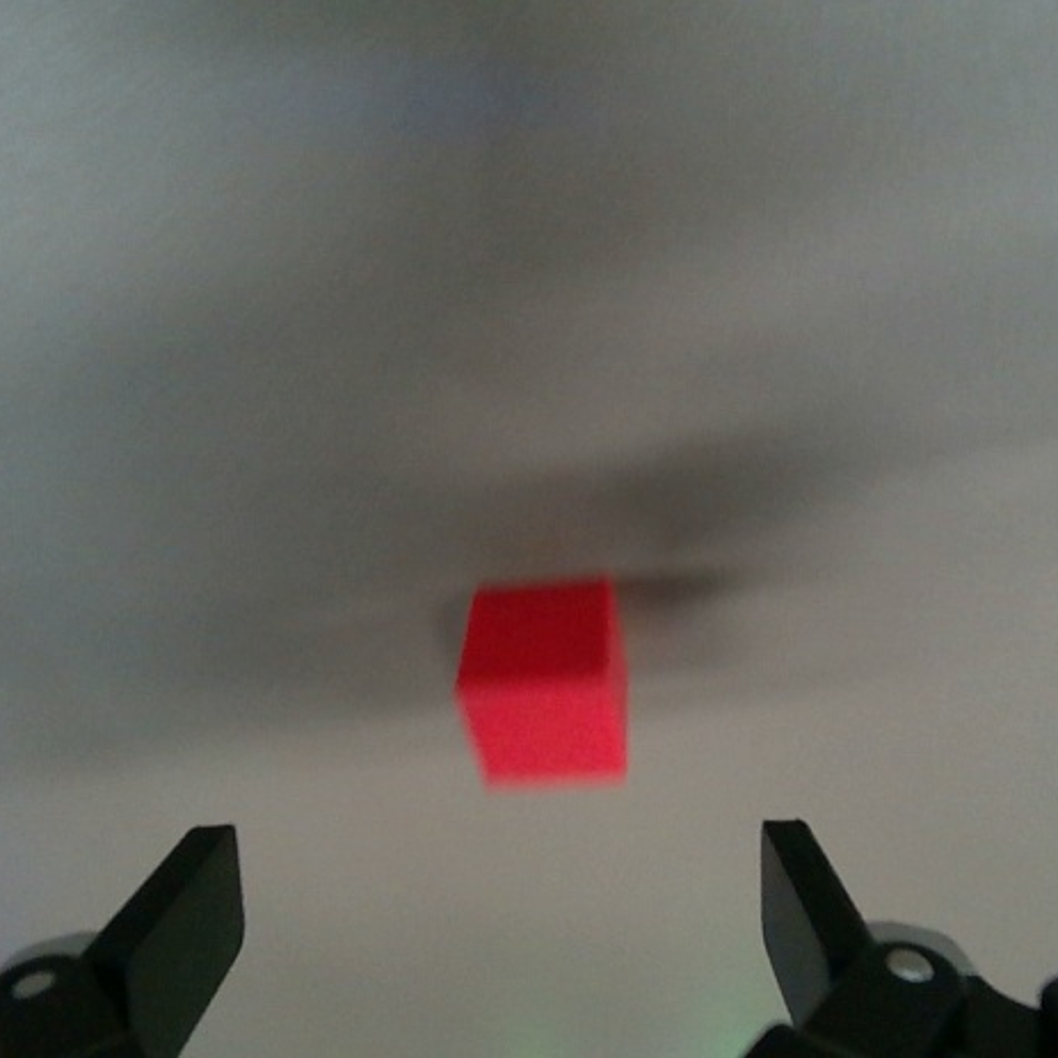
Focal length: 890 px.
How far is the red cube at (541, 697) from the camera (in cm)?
22.1
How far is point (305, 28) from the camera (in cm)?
15.3
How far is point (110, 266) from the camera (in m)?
0.182
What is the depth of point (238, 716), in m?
0.266
